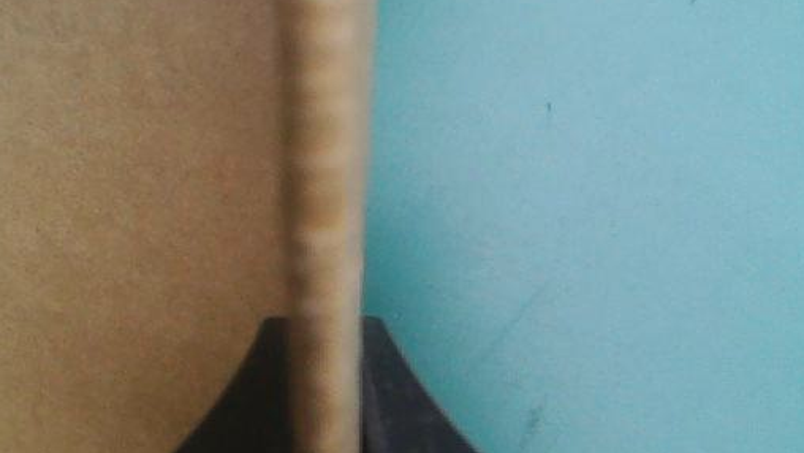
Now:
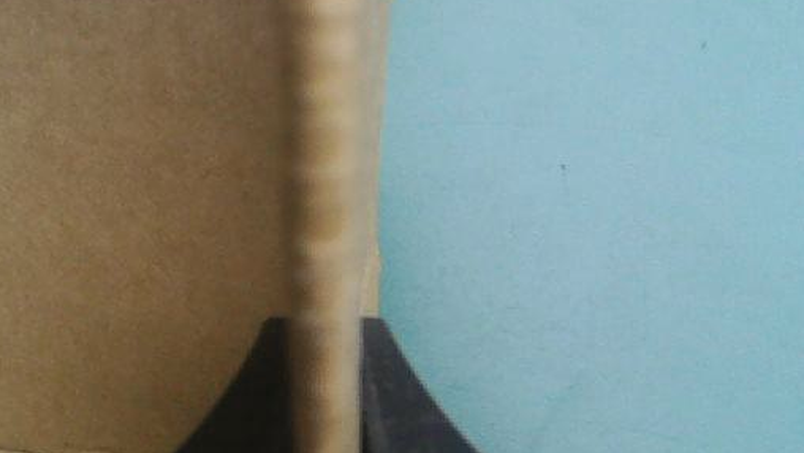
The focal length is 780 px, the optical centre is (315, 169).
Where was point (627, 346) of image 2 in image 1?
[577, 249]
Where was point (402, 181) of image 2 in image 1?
[386, 97]
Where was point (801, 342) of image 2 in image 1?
[740, 254]
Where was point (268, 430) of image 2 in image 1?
on the gripper
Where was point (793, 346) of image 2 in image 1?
[732, 256]
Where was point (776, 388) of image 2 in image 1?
[711, 293]
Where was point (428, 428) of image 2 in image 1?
on the gripper
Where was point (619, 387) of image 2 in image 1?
[566, 285]
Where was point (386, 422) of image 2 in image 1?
on the gripper
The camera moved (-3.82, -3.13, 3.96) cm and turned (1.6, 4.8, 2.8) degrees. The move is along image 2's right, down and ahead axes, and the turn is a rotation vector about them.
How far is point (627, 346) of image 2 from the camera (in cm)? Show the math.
Same point in image 1: (577, 249)
Lens distortion: small
Without the rotation = (577, 249) rotated by (-1.6, -4.8, -2.8) degrees = (511, 258)
Shift in x = 511 - 627 = -116 px
Pixels from centre = 511 - 315 = 196 px
Depth = (focal length * move right - pixels from centre * move ahead) / shift = (780 * (-3.82) - 196 * 3.96) / (-116) = (-2979.6 - 776.16) / (-116) = -3755.76 / (-116) = 32.4 cm
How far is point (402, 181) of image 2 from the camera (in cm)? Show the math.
Same point in image 1: (386, 97)
Lens distortion: small
Without the rotation = (386, 97) rotated by (-1.6, -4.8, -2.8) degrees = (317, 117)
Shift in x = 317 - 402 = -85 px
Pixels from centre = 317 - 315 = 2 px
Depth = (focal length * move right - pixels from centre * move ahead) / shift = (780 * (-3.82) - 2 * 3.96) / (-85) = (-2979.6 - 7.92) / (-85) = -2987.52 / (-85) = 35.1 cm
